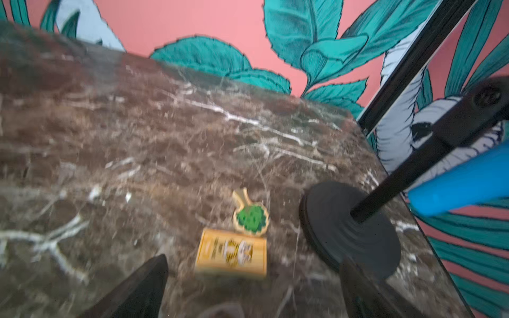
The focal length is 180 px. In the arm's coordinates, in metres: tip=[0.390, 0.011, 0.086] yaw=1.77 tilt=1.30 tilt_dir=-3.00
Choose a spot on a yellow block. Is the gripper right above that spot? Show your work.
Yellow block: at (231, 253)
Going straight down, the gripper lands at: (233, 301)
Offset right in the image ~ -0.006 m
Offset up in the image ~ 0.030 m
Image right, in the arm's axes = (cos(yaw), sin(yaw)) = (cos(1.77), sin(1.77)) = (-0.198, 0.980)
Image up, in the arm's axes = (-sin(yaw), cos(yaw)) = (-0.980, -0.198)
Move = offset right * image right + offset up * image up = -0.006 * (-0.198, 0.980) + 0.030 * (-0.980, -0.198) = (-0.028, -0.012) m
Goal = tip + move = (0.390, 0.011) + (-0.028, -0.012) = (0.362, -0.001) m
Length of the move = sqrt((-0.028)**2 + (-0.012)**2) = 0.030 m
Lined up (within 0.02 m)? 0.030 >= 0.02, so no
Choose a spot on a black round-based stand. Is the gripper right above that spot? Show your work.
Black round-based stand: at (349, 234)
Going straight down, the gripper lands at: (233, 301)
Offset right in the image ~ 0.124 m
Offset up in the image ~ 0.062 m
Image right, in the arm's axes = (cos(yaw), sin(yaw)) = (cos(1.77), sin(1.77)) = (-0.198, 0.980)
Image up, in the arm's axes = (-sin(yaw), cos(yaw)) = (-0.980, -0.198)
Move = offset right * image right + offset up * image up = 0.124 * (-0.198, 0.980) + 0.062 * (-0.980, -0.198) = (-0.085, 0.109) m
Goal = tip + move = (0.390, 0.011) + (-0.085, 0.109) = (0.305, 0.120) m
Length of the move = sqrt((-0.085)**2 + 0.109**2) = 0.138 m
Lined up (within 0.02 m)? 0.138 >= 0.02, so no
